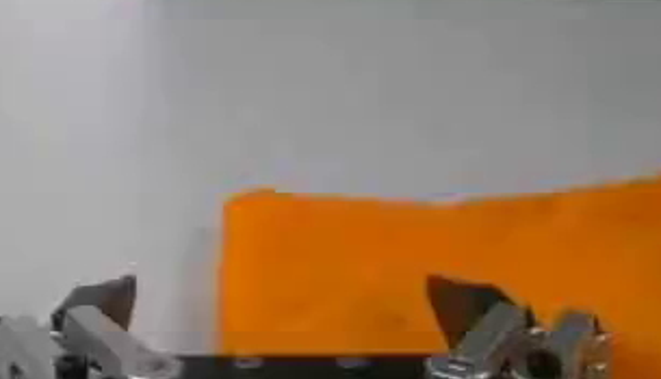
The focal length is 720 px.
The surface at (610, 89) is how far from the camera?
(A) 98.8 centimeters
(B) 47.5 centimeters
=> B
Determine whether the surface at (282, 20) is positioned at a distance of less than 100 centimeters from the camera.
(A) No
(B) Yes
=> B
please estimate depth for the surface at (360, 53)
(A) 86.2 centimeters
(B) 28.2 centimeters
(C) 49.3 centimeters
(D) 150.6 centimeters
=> C
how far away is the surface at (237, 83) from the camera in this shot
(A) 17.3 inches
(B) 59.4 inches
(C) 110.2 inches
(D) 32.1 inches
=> A
